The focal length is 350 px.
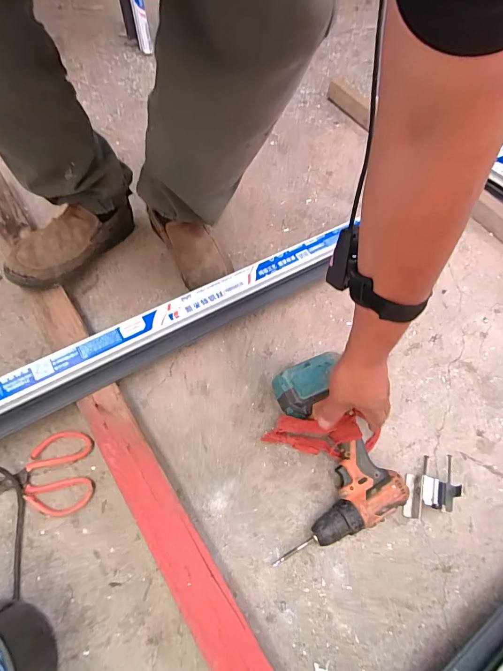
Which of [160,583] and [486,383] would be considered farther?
[486,383]

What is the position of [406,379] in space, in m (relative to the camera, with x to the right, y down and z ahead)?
(0.273, 0.078, 0.623)

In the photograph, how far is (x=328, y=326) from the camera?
2.149 feet

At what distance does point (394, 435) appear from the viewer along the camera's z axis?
58.3cm

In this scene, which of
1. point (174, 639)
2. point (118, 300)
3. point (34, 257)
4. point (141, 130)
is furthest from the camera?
point (141, 130)

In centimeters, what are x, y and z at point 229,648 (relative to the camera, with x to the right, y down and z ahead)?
(-2.8, 39.1, 43.9)

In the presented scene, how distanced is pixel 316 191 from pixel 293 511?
2.215 feet

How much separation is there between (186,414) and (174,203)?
1.126ft

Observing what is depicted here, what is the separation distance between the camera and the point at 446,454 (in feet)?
1.871

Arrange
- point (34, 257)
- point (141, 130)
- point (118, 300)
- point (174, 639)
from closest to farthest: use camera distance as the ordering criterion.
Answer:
point (174, 639), point (34, 257), point (118, 300), point (141, 130)

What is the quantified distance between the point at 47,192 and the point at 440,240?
568 millimetres

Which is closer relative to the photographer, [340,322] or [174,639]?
[174,639]

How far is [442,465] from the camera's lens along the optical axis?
0.560m

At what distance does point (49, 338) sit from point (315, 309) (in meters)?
0.469

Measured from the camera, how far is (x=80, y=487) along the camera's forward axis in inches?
21.09

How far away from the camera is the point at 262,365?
61.9cm

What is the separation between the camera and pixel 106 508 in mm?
527

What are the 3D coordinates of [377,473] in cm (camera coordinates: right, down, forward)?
(18.4, 20.2, 51.5)

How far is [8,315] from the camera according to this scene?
647 millimetres

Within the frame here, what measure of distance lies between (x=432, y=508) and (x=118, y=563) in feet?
1.542

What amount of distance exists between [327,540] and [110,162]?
67.1cm

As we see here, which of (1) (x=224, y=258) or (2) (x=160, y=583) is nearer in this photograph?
(2) (x=160, y=583)

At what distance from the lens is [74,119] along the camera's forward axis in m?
0.479
